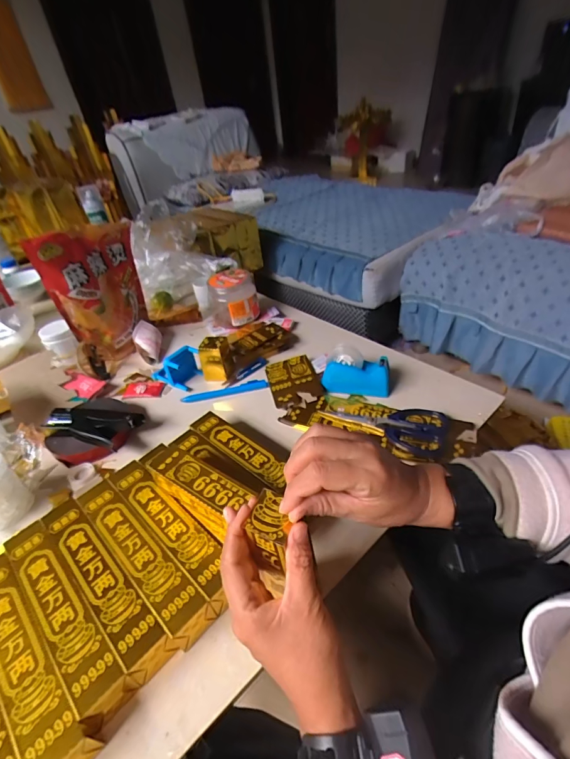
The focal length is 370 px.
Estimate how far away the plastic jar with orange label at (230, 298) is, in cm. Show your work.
Endpoints: (234, 268), (234, 328)
Physical span ~ 13.7 cm
Apparent span = 328 - 268 = 60 px
Depth = focal length * physical span / apparent span = 370 * 13.7 / 60 = 84.5 cm
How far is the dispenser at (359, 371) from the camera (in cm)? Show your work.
Endpoints: (321, 380), (390, 380)
Physical span ~ 11.8 cm
Apparent span = 390 - 321 = 69 px
Depth = focal length * physical span / apparent span = 370 * 11.8 / 69 = 63.3 cm
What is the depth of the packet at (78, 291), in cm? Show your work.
Endpoints: (80, 228), (106, 361)
Physical span ~ 27.6 cm
Apparent span = sqrt((106 - 80)**2 + (361 - 228)**2) = 136 px
Depth = focal length * physical span / apparent span = 370 * 27.6 / 136 = 75.1 cm
